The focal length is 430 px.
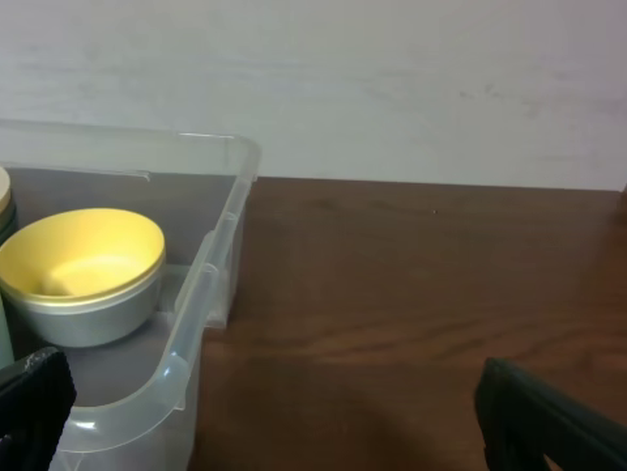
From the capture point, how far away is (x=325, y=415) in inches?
11.27

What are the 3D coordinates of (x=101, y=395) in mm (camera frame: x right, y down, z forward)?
(-143, 108, 271)

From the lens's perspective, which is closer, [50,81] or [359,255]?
[359,255]

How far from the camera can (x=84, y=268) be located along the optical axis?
0.331 meters

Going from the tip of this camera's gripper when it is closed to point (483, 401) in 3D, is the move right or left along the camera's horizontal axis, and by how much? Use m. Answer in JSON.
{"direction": "right", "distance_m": 0.047}

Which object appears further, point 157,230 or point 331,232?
point 331,232

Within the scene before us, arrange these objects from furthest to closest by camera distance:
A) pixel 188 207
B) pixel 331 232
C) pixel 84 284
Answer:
pixel 331 232, pixel 188 207, pixel 84 284

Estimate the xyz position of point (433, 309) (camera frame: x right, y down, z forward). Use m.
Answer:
(0.105, 0.065, 0.390)

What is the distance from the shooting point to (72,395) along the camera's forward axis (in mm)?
93

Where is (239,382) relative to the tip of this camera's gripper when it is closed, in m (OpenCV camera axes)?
(-0.043, 0.071, 0.206)

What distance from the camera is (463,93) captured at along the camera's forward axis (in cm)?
56.2

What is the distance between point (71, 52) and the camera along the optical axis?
49.8cm

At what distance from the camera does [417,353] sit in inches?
13.46

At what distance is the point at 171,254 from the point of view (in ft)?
1.273

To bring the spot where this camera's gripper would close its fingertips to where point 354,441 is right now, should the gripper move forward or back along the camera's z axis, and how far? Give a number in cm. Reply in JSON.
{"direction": "forward", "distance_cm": 17.8}

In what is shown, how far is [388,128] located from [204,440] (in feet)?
1.471

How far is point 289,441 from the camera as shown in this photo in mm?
266

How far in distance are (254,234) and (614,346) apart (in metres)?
0.338

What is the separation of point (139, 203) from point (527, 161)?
520 millimetres

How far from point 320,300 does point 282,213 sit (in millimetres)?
160

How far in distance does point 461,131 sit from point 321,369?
1.332ft

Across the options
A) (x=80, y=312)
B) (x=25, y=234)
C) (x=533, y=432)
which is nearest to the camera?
(x=533, y=432)

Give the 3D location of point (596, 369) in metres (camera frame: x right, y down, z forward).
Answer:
(0.214, 0.102, 0.346)

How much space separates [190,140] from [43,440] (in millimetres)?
291

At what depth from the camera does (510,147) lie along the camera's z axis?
604 millimetres

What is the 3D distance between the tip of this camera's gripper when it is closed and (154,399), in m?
0.056

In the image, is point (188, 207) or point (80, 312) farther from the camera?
point (188, 207)
